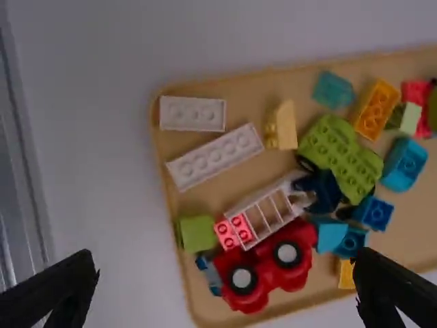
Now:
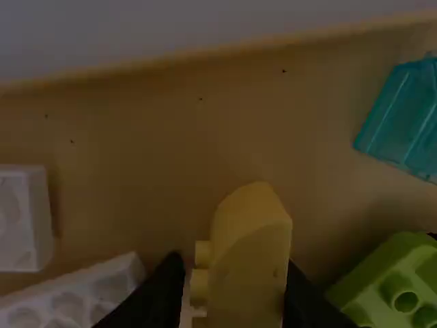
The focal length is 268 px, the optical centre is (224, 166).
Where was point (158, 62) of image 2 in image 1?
[253, 75]
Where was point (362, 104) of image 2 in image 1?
[308, 88]
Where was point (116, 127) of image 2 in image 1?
[240, 93]
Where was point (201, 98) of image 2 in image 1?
[264, 86]
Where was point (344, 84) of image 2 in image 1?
[302, 83]
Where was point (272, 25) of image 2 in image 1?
[282, 67]
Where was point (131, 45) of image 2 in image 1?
[245, 71]
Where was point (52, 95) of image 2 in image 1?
[224, 83]
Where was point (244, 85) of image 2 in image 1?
[276, 82]
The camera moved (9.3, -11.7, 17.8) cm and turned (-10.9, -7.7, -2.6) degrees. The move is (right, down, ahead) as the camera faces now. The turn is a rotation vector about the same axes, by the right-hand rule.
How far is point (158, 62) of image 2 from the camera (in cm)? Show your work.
Same point in image 1: (253, 75)
Lens distortion: small
With the camera's turn undone = (253, 75) rotated by (10.9, 7.7, 2.6) degrees = (301, 12)
Shift in x = 301 − 158 = 143 px
Pixels from centre = 301 − 224 = 77 px
Depth = (focal length × move right − pixels from centre × move ahead) / shift = (268 × 9.3 − 77 × 17.8) / 143 = (2492.4 − 1370.6) / 143 = 1121.8 / 143 = 7.8 cm
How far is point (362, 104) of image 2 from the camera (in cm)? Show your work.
Same point in image 1: (308, 88)
Lens distortion: small
With the camera's turn undone = (308, 88) rotated by (10.9, 7.7, 2.6) degrees = (364, 28)
Shift in y = 28 − 104 = -76 px
Pixels from centre = 28 − 166 = -138 px
Depth = (focal length × move down − pixels from centre × move ahead) / shift = (268 × (-11.7) − (-138) × 17.8) / (-76) = (-3135.6 − (-2456.4)) / (-76) = -679.2 / (-76) = 8.9 cm
